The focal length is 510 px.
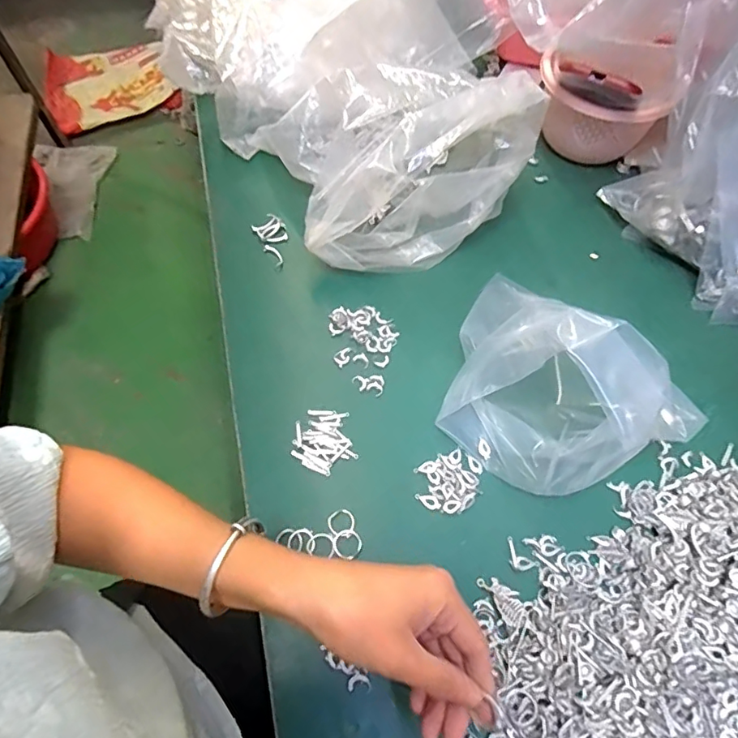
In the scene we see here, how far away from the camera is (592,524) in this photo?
406mm

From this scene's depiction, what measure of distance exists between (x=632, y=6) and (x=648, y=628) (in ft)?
1.75

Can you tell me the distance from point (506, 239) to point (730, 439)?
0.28 meters

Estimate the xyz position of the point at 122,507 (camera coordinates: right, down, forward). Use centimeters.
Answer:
(-14.6, 8.2, 30.4)

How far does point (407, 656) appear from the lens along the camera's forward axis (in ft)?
0.86

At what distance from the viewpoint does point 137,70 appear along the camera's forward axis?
1.68 meters

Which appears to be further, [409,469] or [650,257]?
[650,257]

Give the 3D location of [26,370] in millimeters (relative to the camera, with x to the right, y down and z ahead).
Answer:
(-882, 3, 1322)

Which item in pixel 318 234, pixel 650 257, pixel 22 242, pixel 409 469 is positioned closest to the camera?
pixel 409 469

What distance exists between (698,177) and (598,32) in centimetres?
17.2

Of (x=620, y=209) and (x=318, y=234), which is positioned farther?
(x=620, y=209)

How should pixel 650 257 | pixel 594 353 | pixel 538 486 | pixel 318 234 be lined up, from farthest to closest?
1. pixel 650 257
2. pixel 318 234
3. pixel 538 486
4. pixel 594 353

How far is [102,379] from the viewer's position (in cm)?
127.7

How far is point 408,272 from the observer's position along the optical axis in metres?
0.52

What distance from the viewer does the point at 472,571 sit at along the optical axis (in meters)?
0.38

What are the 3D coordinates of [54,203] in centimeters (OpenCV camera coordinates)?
(-87.4, -46.1, 142.9)

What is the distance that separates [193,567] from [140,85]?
71.19 inches

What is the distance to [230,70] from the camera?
53.5 centimetres

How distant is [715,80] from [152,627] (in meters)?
0.68

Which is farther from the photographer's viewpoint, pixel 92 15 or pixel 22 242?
pixel 92 15

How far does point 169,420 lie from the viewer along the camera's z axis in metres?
1.23

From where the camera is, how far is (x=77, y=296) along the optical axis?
4.548 ft

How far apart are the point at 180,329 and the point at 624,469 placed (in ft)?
3.75
